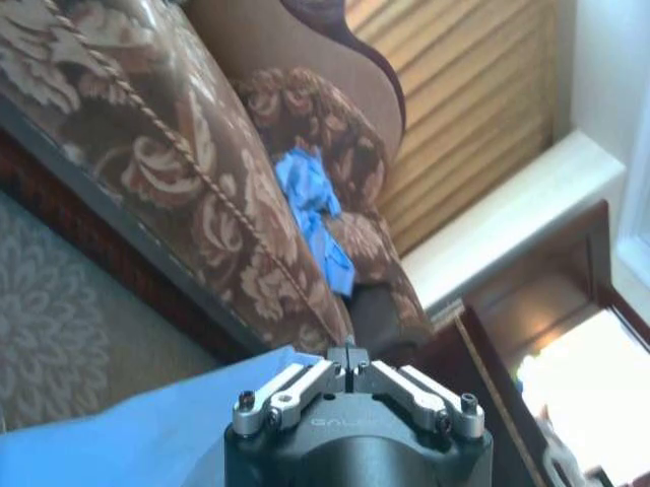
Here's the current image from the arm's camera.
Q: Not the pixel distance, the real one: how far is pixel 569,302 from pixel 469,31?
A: approx. 1.8 metres
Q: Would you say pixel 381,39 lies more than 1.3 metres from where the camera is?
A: yes
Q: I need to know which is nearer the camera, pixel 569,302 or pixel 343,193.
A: pixel 343,193
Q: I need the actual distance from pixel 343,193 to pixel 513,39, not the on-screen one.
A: approx. 1.9 metres
